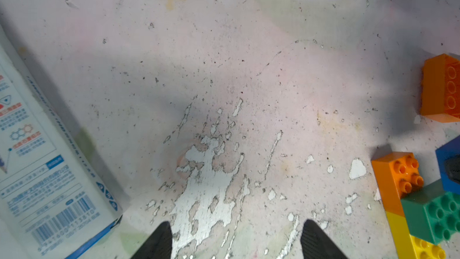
<question>Should the camera swing right or left to carry the green brick located at (439, 212) away from the centre of the view?
A. right
B. left</question>
<answer>B. left</answer>
<question>If the image is split into two equal columns numbered 0 and 1 from the right, which holds the yellow brick located at (420, 255), column 1 or column 0?
A. column 0
B. column 1</question>
<answer>A. column 0</answer>
<question>Were the photo reflected across its vertical midline, where would the green brick located at (439, 212) end up, left or right?
A. left
B. right</question>
<answer>A. left</answer>
